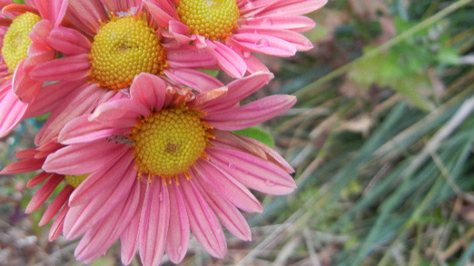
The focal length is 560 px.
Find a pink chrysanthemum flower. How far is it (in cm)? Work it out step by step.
Position in the image: (168, 168)
Endpoints: (68, 204), (293, 103)
Apparent size = √((293 - 68)² + (204 - 103)²) = 247 px
True size ≈ 5.8 cm
Distance = focal length · true size / apparent size = 560 · 5.8 / 247 = 13.1 cm
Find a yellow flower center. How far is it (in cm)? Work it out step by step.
Position in the image: (125, 52)
Endpoints: (90, 73), (156, 33)
Apparent size = √((156 - 90)² + (73 - 33)²) = 77 px
True size ≈ 1.8 cm
Distance = focal length · true size / apparent size = 560 · 1.8 / 77 = 13.1 cm
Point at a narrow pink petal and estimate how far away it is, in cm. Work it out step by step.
Position in the image: (250, 113)
Endpoints: (207, 123), (295, 101)
Apparent size = √((295 - 207)² + (123 - 101)²) = 91 px
True size ≈ 2.1 cm
Distance = focal length · true size / apparent size = 560 · 2.1 / 91 = 12.9 cm
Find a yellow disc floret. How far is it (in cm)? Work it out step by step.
Position in the image: (170, 141)
Endpoints: (136, 161), (203, 122)
Apparent size = √((203 - 136)² + (161 - 122)²) = 78 px
True size ≈ 1.8 cm
Distance = focal length · true size / apparent size = 560 · 1.8 / 78 = 12.9 cm
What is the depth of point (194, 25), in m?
0.135
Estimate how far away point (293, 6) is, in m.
0.135
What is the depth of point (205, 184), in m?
0.139
